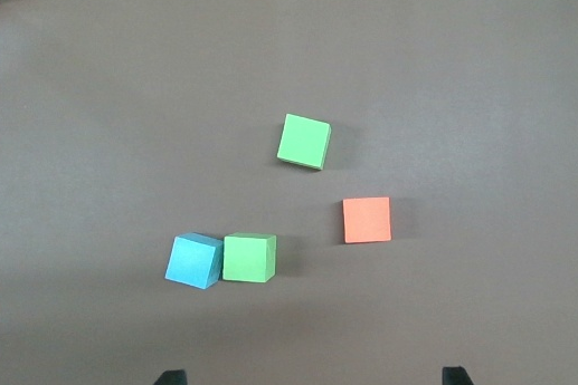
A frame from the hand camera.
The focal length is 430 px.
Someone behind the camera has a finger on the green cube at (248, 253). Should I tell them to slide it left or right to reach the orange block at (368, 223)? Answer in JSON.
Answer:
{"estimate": "right"}
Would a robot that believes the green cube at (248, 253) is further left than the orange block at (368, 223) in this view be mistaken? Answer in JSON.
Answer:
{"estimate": "no"}
